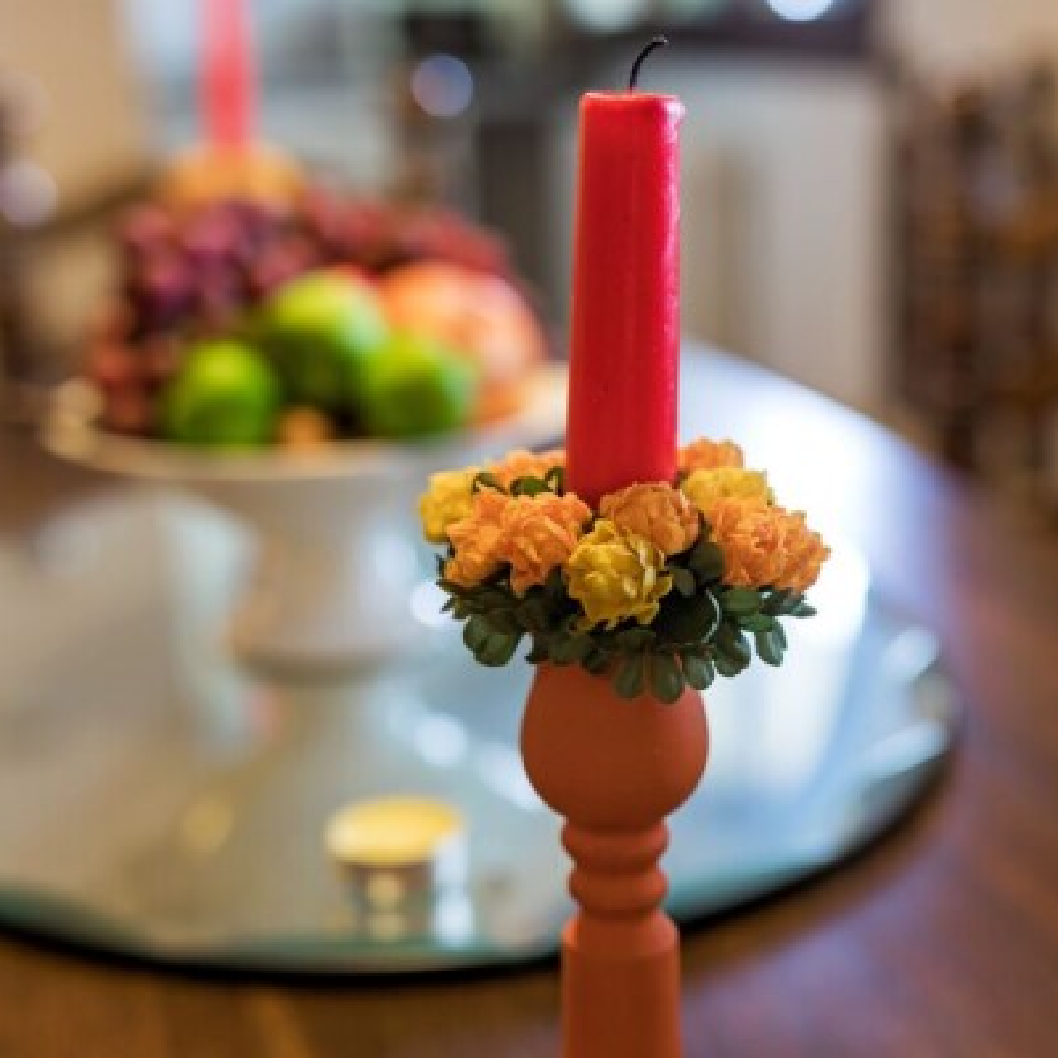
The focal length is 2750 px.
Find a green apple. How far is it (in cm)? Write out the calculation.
Pixel: (324, 334)
Edges: (310, 403), (334, 271)
Size in pixels = sqrt((334 - 310)^2 + (403 - 271)^2) = 134 px
Physical size ≈ 6.6 cm
Depth = focal length * physical size / size in pixels = 2750 * 6.6 / 134 = 135.4 cm
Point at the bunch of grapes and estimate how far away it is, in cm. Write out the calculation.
Pixel: (244, 273)
Edges: (91, 342), (456, 215)
Size in pixels = sqrt((456 - 91)^2 + (342 - 215)^2) = 386 px
Physical size ≈ 20.0 cm
Depth = focal length * physical size / size in pixels = 2750 * 20.0 / 386 = 142.5 cm
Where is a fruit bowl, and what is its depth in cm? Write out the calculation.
Pixel: (316, 519)
Edges: (46, 445), (559, 435)
Size in pixels = sqrt((559 - 46)^2 + (445 - 435)^2) = 513 px
Physical size ≈ 26.4 cm
Depth = focal length * physical size / size in pixels = 2750 * 26.4 / 513 = 141.5 cm
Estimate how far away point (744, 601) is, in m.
0.903
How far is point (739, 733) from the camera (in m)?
1.326
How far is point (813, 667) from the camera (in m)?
1.413
